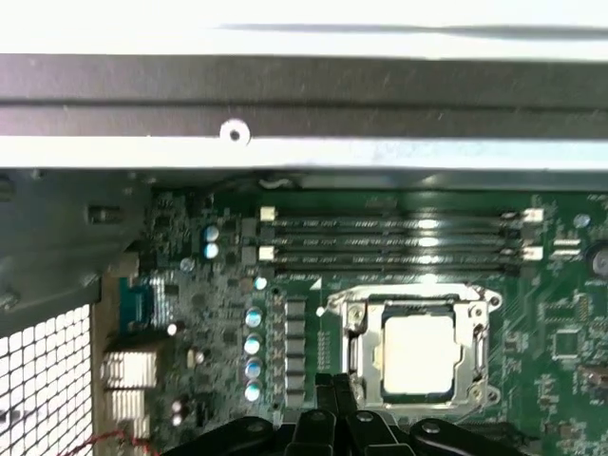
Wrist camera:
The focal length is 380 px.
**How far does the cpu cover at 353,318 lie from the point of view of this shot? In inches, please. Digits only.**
8.2

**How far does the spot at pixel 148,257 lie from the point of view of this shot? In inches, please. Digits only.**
7.8

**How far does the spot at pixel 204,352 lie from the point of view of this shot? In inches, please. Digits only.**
8.2

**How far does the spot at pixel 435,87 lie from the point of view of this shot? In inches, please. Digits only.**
2.4

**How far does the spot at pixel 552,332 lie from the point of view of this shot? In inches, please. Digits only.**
8.6

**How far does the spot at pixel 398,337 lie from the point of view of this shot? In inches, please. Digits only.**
8.1

